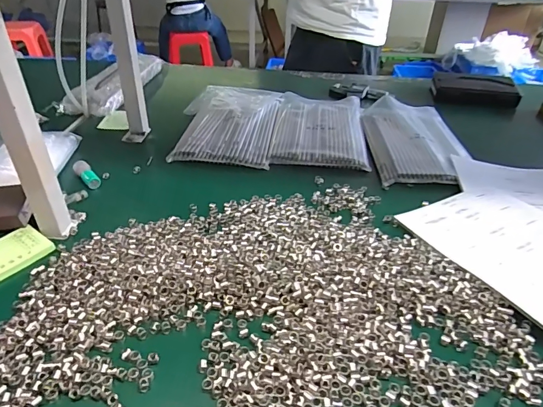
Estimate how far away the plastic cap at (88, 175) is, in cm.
66.5
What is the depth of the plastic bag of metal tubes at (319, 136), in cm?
85.3
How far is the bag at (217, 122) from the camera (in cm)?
84.7
